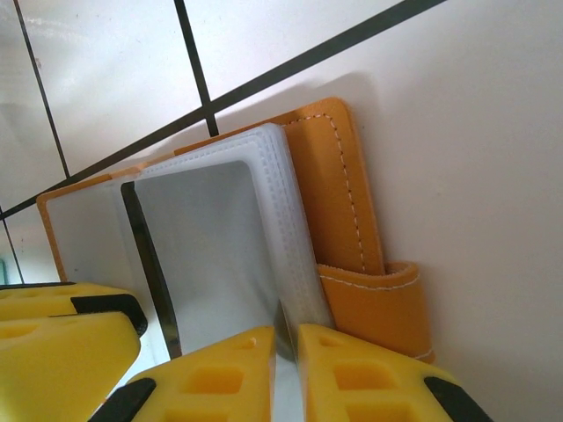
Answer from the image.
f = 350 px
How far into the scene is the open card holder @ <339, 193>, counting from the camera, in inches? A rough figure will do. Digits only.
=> 3
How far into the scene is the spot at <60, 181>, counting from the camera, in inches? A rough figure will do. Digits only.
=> 7
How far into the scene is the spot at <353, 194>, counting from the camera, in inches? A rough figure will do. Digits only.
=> 3
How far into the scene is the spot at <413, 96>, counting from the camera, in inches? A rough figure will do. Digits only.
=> 3
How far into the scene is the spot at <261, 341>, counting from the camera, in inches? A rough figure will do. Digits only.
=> 3
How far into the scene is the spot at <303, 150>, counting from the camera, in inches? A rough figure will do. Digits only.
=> 3
